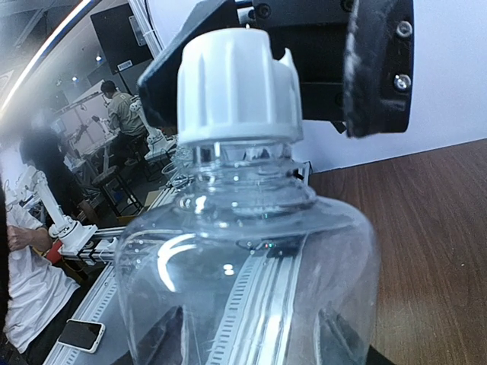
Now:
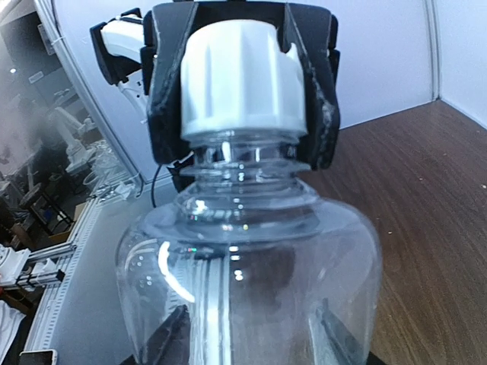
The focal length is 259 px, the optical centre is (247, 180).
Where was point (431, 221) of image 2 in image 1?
out of view
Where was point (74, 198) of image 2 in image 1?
[147, 184]
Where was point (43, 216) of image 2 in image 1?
[114, 197]
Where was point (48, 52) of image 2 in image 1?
[138, 42]
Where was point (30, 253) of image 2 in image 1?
[97, 230]
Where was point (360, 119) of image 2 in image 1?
[444, 142]
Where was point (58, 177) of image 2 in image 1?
[134, 163]
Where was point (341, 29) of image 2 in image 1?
[432, 47]
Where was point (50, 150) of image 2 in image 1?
[129, 136]
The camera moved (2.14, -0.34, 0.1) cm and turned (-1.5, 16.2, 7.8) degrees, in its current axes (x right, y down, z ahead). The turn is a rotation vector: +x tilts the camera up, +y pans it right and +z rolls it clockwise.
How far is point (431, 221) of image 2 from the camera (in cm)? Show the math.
In image 1: out of view, so can't triangulate
Depth ≈ 36.3 cm
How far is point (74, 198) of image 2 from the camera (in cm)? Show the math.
In image 1: (147, 184)
Lens distortion: too large to triangulate
Depth ≈ 269.5 cm
